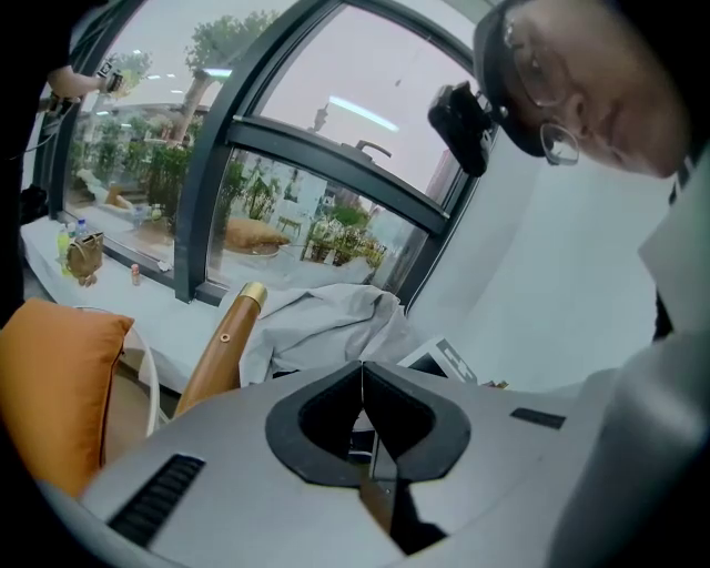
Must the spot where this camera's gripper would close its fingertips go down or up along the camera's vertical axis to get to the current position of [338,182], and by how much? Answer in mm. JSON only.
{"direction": "up", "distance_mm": 386}

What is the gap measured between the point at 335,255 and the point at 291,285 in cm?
25.5

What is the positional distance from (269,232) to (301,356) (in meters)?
0.510

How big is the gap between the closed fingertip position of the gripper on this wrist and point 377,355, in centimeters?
36.3

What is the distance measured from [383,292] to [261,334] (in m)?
0.391

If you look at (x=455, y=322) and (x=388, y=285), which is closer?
(x=455, y=322)

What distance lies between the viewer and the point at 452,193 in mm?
567

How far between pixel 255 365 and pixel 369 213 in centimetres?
67.9

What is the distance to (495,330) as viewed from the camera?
0.465 m

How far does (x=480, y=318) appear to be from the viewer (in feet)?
1.647

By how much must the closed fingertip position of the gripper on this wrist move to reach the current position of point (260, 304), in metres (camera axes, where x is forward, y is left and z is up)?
(0.046, 0.108, 0.029)

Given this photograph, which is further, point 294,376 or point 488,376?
point 488,376

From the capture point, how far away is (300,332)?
455 millimetres

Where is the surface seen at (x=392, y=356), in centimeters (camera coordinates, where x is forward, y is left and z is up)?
(45.6, -9.8, -22.0)

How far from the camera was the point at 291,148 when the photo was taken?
0.417 m

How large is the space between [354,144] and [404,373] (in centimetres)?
64.0

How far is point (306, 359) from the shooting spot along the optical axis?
0.449m

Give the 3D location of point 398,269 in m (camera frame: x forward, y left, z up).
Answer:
(0.824, -0.202, 0.059)

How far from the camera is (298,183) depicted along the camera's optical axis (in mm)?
564

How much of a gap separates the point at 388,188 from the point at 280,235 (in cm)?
47.1

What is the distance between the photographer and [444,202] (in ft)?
1.932

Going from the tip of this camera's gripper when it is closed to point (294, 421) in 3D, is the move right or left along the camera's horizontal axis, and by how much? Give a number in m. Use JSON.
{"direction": "left", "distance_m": 0.030}

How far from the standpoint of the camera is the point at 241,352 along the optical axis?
11.0 centimetres

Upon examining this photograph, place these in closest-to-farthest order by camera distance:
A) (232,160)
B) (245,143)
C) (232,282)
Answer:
(245,143)
(232,160)
(232,282)

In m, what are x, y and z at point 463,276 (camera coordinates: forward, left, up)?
(0.521, -0.359, 0.014)

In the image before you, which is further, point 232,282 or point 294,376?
point 232,282

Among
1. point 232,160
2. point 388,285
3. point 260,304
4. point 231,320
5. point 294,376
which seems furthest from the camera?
point 388,285
